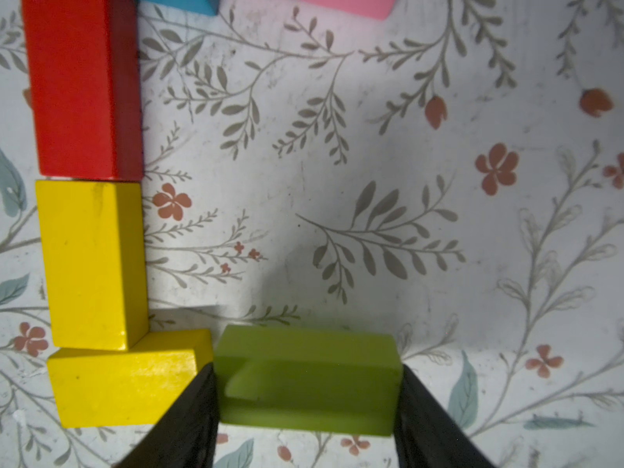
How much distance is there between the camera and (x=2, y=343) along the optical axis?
0.399 feet

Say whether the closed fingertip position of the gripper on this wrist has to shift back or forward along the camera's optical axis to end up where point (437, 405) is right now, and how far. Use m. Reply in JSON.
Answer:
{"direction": "back", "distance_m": 0.022}

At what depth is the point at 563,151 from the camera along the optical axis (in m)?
0.10

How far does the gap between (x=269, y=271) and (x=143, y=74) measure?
0.09 metres

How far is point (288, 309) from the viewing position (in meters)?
0.11

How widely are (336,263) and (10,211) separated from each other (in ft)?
0.47

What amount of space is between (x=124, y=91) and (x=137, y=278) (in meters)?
0.07

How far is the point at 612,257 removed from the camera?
110 millimetres

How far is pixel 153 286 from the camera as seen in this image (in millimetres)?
112

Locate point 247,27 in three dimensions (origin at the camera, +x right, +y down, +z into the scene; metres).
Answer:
(-0.024, -0.071, 0.095)

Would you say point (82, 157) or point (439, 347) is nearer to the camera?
point (82, 157)

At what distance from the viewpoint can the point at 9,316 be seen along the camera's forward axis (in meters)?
0.12

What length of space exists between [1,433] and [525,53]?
0.928 feet

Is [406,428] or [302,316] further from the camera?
[302,316]

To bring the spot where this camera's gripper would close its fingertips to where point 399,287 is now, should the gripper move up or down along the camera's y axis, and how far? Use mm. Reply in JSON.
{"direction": "up", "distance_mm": 28}

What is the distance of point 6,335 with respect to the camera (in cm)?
12.1

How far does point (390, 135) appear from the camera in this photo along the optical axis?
0.10m

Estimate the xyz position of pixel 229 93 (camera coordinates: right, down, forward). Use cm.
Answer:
(-3.2, -5.0, 9.9)

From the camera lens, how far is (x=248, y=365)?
0.08 meters

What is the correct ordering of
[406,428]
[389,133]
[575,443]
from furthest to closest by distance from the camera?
[575,443], [389,133], [406,428]

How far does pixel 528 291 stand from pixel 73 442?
0.22 meters

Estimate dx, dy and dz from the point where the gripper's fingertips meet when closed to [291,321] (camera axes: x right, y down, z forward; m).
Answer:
(-0.008, -0.014, 0.018)

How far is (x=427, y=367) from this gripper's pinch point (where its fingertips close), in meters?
0.06

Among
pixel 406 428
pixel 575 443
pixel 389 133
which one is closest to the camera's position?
pixel 406 428

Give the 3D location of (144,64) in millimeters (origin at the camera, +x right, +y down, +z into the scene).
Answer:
(-64, -60, 97)

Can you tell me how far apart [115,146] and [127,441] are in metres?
0.13
